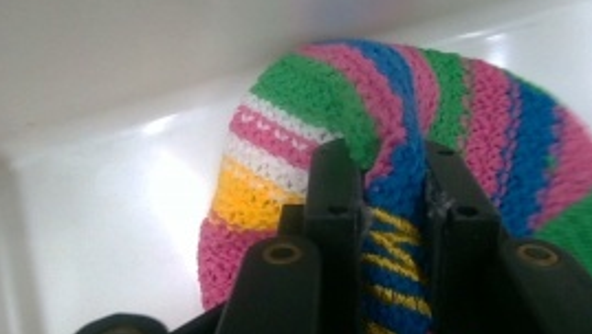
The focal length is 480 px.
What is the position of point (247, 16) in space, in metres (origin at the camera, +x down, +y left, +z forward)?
(-0.038, 0.012, 0.120)

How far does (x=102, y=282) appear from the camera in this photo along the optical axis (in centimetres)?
15.2

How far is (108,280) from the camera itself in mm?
152

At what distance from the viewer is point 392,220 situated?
9.0cm

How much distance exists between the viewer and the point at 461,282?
78 mm

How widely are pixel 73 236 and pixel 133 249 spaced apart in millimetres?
19

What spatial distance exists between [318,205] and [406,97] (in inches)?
1.71

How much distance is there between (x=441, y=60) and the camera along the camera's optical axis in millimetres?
125

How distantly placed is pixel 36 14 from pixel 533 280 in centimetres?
10.4

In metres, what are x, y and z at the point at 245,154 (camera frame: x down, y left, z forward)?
(-0.003, 0.012, 0.113)

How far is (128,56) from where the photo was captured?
0.124 m

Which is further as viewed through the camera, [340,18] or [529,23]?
[529,23]

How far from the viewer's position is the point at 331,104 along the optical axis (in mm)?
109

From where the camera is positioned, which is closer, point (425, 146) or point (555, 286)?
point (555, 286)

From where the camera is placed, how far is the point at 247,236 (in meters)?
0.106

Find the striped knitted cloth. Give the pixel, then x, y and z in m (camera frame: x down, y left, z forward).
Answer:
(483,126), at (-0.010, -0.047, 0.117)

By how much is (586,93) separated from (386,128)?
0.084 m

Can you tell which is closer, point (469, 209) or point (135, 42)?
point (469, 209)
